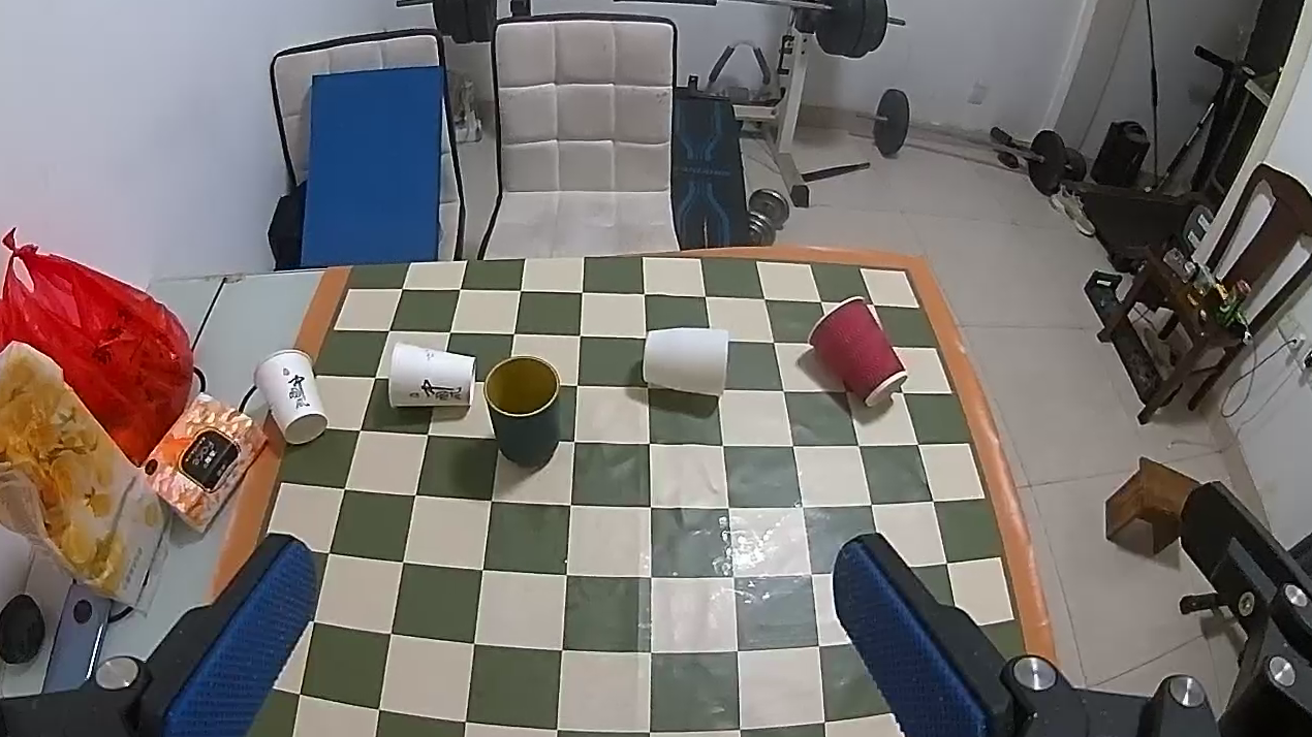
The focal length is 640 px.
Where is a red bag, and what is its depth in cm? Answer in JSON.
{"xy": [122, 348], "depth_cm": 58.6}
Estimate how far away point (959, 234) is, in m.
2.021
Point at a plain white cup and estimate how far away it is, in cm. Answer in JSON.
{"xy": [679, 357], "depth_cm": 65.6}
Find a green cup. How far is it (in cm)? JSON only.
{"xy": [524, 385], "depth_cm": 60.5}
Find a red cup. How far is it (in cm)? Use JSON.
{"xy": [851, 339], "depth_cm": 65.5}
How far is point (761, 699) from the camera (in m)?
0.473
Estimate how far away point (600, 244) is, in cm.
130.5
